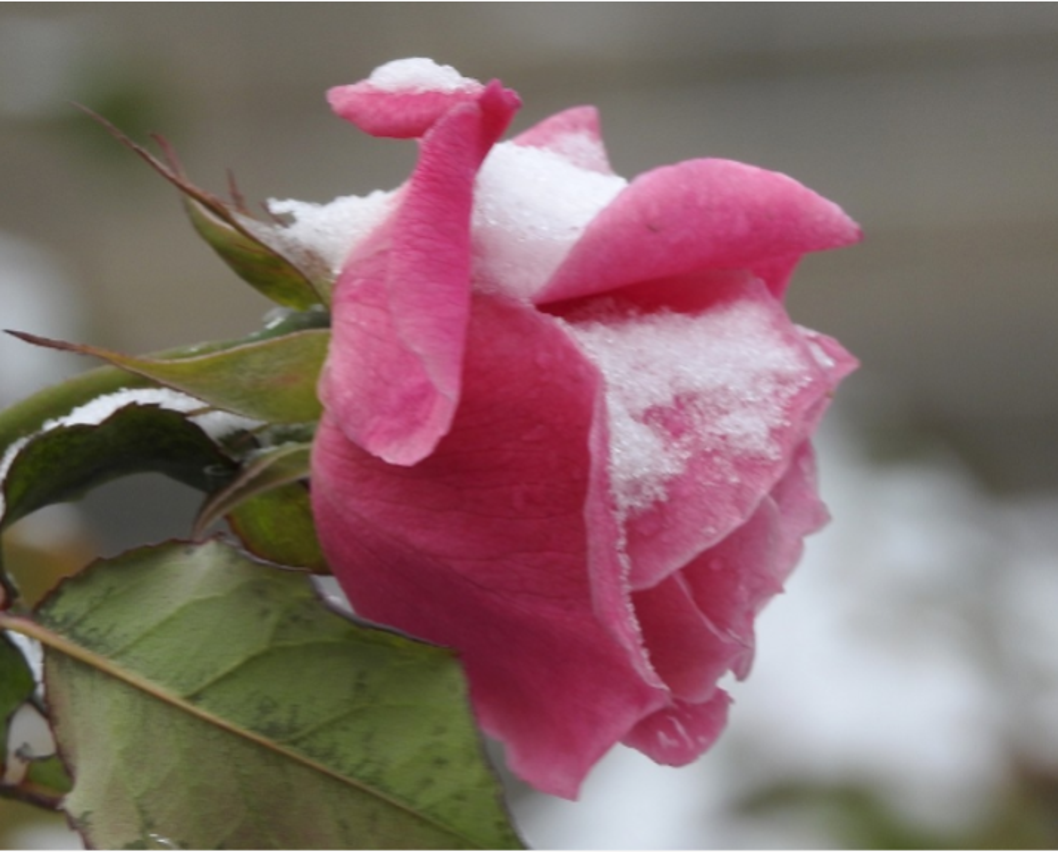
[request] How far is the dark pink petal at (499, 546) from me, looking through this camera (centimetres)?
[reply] roughly 15.2 cm
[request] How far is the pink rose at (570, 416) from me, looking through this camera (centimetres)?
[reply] roughly 15.0 cm
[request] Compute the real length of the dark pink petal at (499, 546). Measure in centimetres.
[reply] roughly 4.3 cm
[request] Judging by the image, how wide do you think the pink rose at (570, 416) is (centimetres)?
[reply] roughly 4.6 cm
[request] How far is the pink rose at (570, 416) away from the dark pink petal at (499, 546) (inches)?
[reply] roughly 0.5 in
